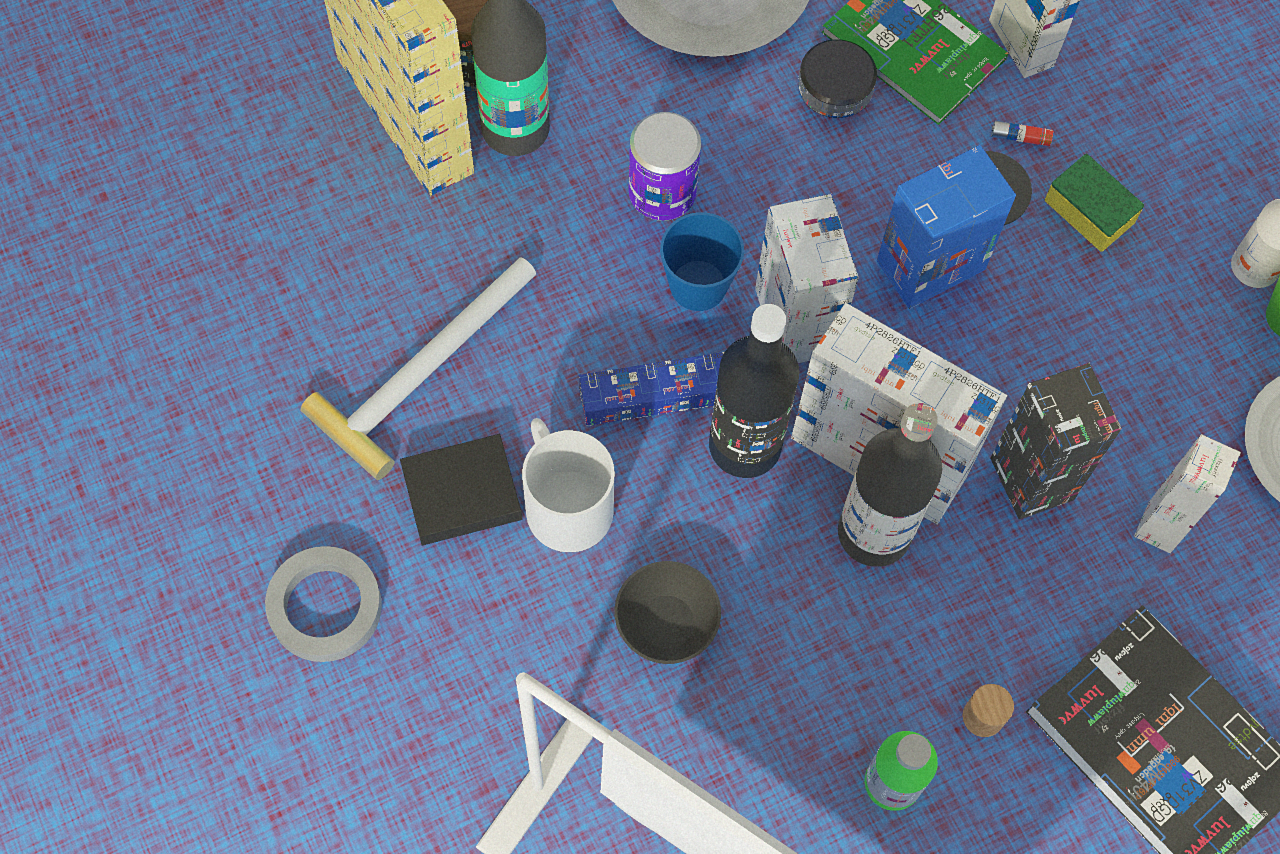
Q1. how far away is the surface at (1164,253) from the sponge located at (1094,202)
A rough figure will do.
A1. 0.1 m

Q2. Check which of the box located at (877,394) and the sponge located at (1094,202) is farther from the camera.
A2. the sponge

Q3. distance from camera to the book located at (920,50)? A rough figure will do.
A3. 2.2 m

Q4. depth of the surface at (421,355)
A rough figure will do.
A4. 2.0 m

